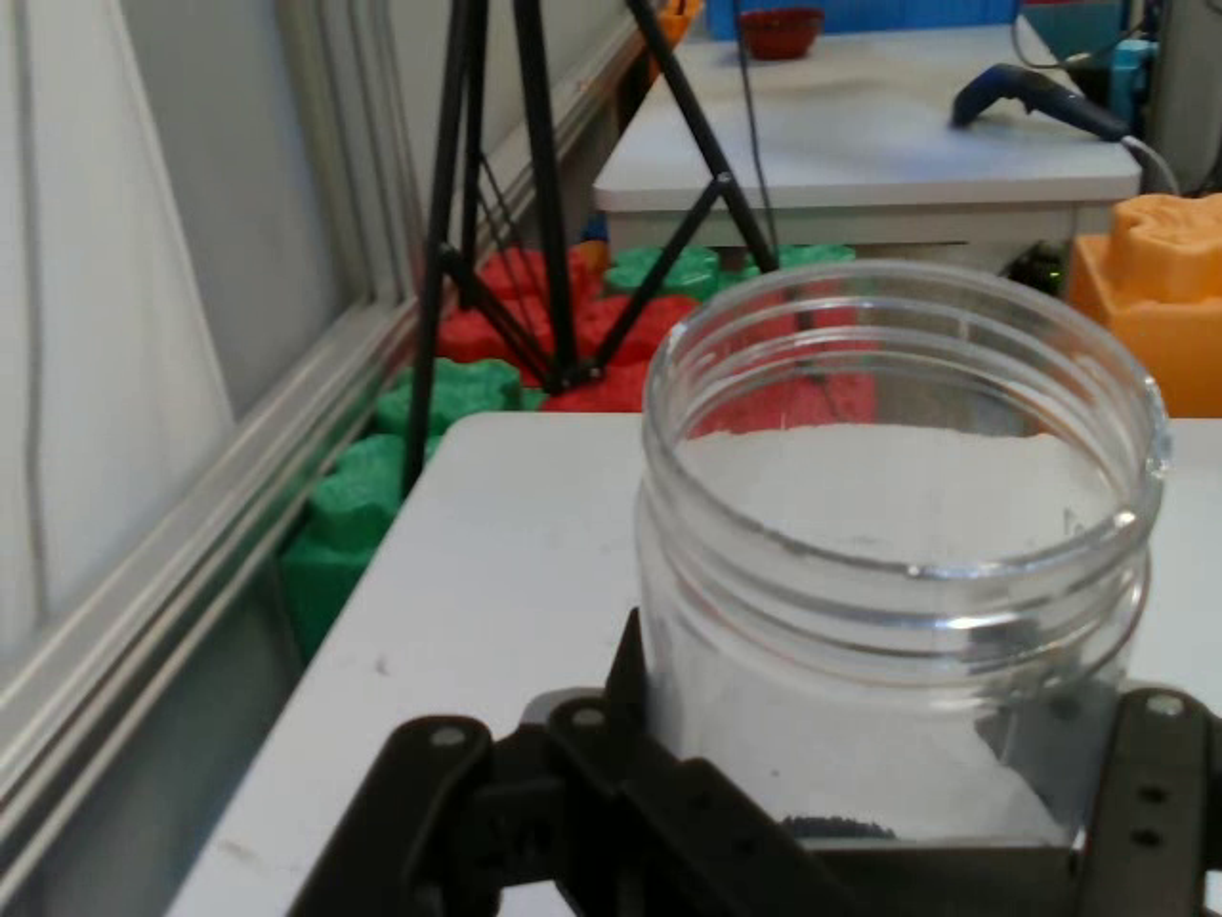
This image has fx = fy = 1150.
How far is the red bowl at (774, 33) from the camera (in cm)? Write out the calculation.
Actual size ≈ 12.1 cm
Edge pixels: (744, 37), (820, 31)
Size in the image = √((820 - 744)² + (37 - 31)²) = 76 px
Distance from the camera = focal length × actual size / size in the image = 1150 × 12.1 / 76 = 183.1 cm
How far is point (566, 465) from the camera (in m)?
0.787
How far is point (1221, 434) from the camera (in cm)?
75.5
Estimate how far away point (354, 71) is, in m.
1.040
